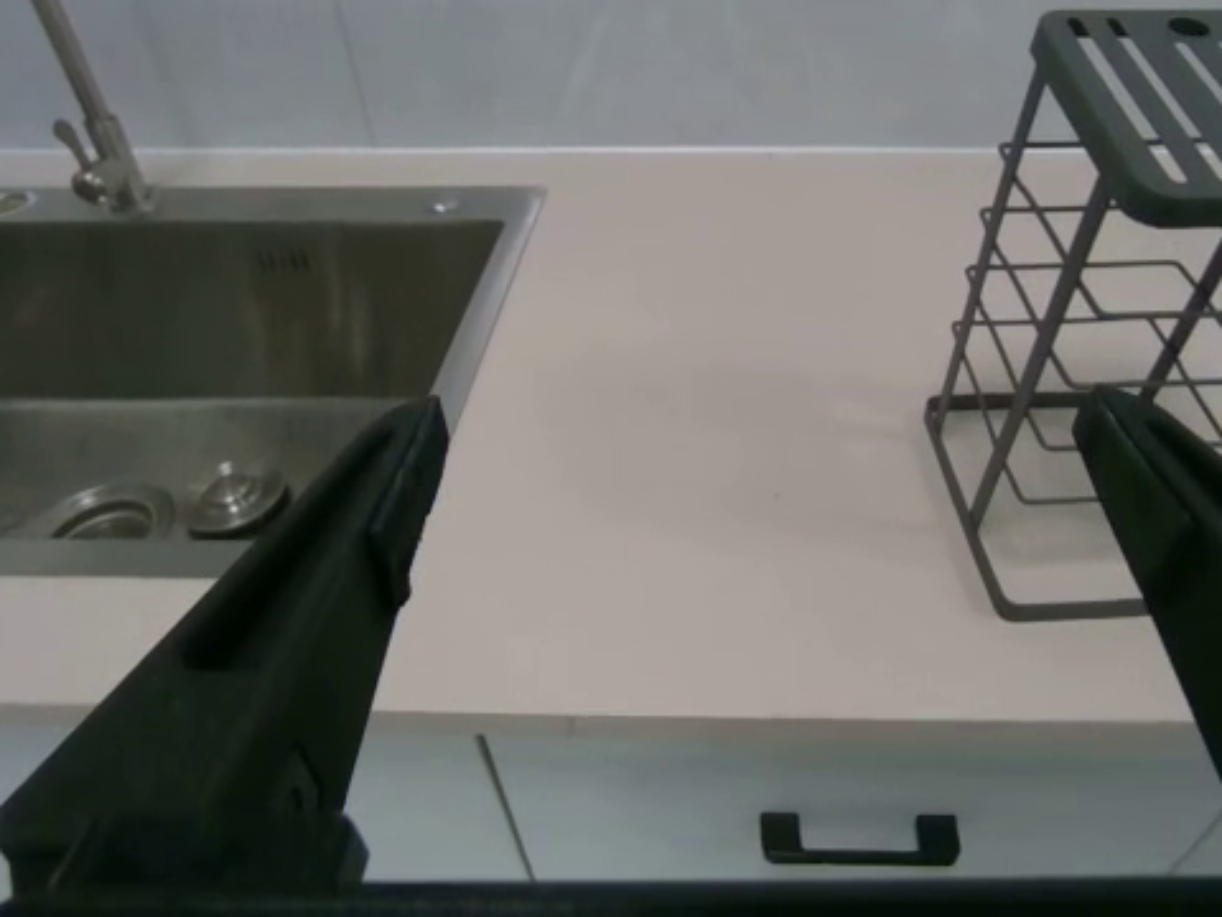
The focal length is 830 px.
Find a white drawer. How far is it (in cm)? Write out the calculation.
Location: (635, 811)
Edge pixels: (512, 810), (1215, 810)
Size in the image = 1215 − 512 = 703 px
Actual size ≈ 34.5 cm
Depth = focal length × actual size / size in the image = 830 × 34.5 / 703 = 40.7 cm
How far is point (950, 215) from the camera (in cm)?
65.5
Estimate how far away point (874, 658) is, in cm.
34.8
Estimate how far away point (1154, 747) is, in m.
0.33
